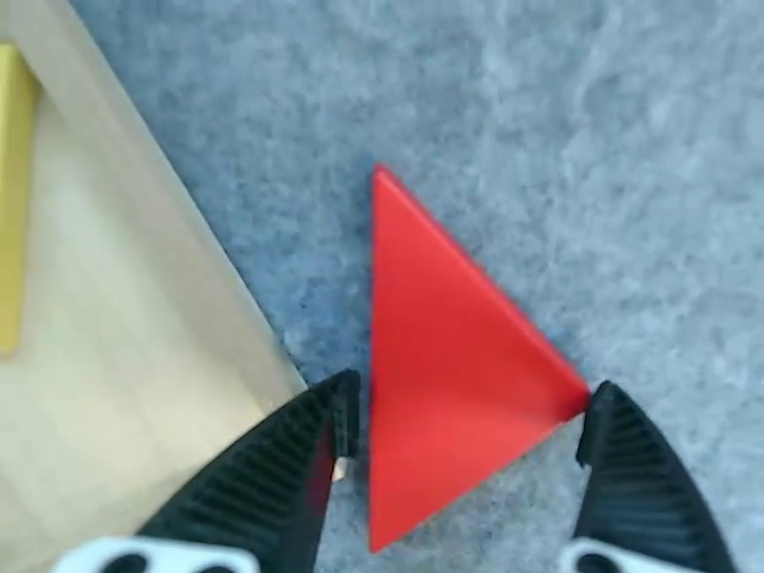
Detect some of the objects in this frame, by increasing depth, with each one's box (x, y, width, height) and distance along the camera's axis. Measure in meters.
yellow block: [0, 44, 38, 308], 0.104 m
wooden tray: [0, 0, 303, 573], 0.130 m

